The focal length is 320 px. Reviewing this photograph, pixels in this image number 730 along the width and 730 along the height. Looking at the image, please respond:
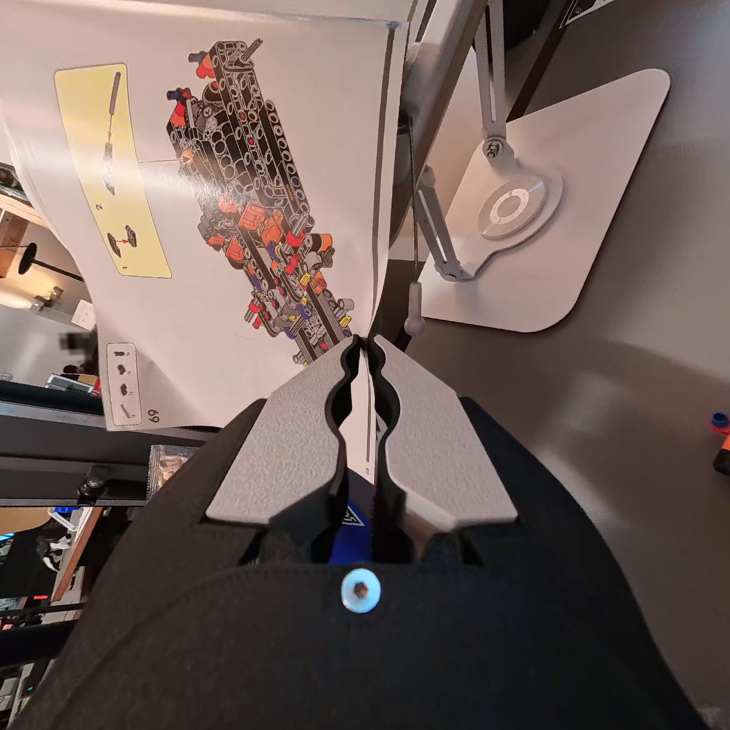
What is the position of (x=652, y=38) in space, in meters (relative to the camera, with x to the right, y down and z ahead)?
(0.233, -0.264, 0.264)

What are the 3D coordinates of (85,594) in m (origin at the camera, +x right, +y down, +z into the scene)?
(-1.333, 1.101, 1.490)

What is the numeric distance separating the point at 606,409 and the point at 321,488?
0.687 ft

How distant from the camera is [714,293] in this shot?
0.18 meters

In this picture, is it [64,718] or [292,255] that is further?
[292,255]

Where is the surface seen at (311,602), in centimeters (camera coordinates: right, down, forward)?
(-0.8, 3.6, 4.7)

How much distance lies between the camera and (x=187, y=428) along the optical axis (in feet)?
1.55

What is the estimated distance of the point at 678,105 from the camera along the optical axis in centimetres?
23.2

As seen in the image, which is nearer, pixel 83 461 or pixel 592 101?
pixel 592 101

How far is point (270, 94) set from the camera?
12.7 centimetres

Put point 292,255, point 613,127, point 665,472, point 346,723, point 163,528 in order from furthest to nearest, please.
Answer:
point 613,127
point 665,472
point 292,255
point 163,528
point 346,723

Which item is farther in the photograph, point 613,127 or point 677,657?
point 613,127

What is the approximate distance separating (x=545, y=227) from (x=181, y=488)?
0.32 m

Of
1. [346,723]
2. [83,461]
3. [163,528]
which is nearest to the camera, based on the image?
[346,723]

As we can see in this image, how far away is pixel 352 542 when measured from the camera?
0.24 metres

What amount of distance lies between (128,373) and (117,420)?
3.2cm

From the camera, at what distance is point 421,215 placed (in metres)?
0.23

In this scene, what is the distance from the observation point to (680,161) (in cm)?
21.9

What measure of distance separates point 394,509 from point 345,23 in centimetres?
16.6

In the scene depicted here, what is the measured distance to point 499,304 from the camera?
27.9cm

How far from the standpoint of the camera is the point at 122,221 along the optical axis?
158 millimetres

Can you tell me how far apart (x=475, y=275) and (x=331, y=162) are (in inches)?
8.33

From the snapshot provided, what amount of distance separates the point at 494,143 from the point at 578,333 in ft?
0.70
